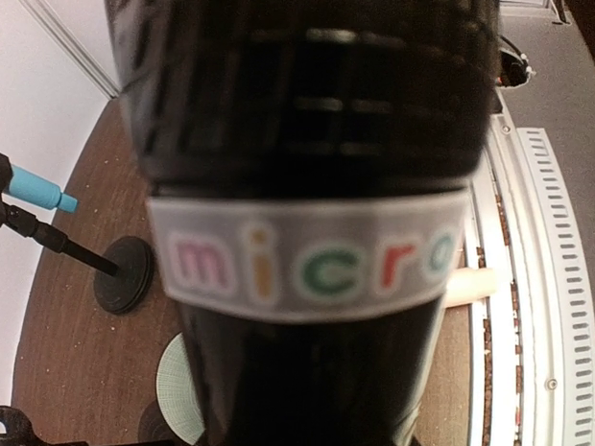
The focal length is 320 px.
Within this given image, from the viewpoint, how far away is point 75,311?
40.0 centimetres

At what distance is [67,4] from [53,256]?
54.5 cm

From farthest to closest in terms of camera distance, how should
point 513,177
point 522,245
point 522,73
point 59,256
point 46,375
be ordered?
1. point 59,256
2. point 46,375
3. point 522,73
4. point 513,177
5. point 522,245

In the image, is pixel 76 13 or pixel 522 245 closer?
pixel 522 245

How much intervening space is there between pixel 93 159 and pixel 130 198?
0.21 metres

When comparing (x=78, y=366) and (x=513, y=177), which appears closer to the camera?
(x=513, y=177)

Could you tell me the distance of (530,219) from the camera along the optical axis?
264 mm

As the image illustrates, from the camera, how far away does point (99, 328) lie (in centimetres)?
37.0

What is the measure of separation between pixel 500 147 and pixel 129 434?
0.54 meters

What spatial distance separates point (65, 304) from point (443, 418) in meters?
0.53

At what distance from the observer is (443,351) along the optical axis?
243 mm

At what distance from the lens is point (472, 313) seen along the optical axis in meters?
0.25

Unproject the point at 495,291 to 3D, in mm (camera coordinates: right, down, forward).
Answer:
(171, 58, 239)

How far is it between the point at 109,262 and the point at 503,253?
44.8 centimetres

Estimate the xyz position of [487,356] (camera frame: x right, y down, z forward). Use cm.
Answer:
(16.3, 11.4, 22.8)

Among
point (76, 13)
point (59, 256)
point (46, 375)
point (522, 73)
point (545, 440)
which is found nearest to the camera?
point (545, 440)

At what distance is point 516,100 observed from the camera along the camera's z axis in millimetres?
326

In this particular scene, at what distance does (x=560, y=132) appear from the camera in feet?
0.94

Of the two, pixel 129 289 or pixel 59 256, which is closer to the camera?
pixel 129 289

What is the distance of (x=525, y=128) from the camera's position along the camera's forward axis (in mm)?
307

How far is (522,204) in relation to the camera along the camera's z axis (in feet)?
0.89

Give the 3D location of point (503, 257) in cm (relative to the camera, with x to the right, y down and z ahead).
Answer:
(19.2, 3.1, 25.9)

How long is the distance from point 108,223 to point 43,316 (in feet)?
0.69
